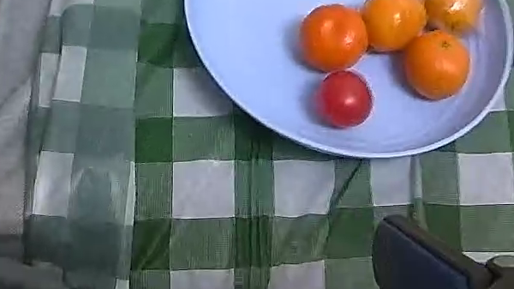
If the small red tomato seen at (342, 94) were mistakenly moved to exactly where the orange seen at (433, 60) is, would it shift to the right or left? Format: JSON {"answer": "right"}
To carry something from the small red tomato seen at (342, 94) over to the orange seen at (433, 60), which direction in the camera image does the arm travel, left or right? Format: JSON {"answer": "right"}
